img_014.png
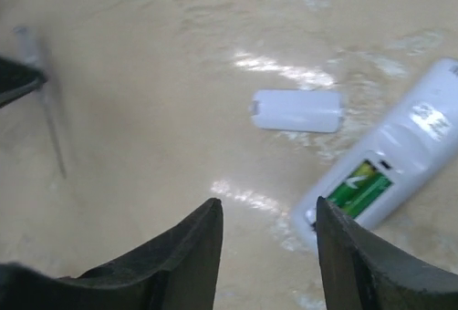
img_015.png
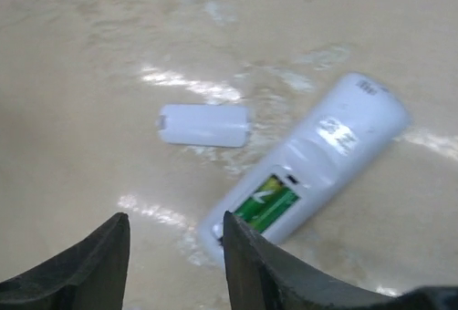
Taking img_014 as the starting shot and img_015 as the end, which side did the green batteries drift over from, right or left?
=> right
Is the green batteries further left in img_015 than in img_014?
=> yes
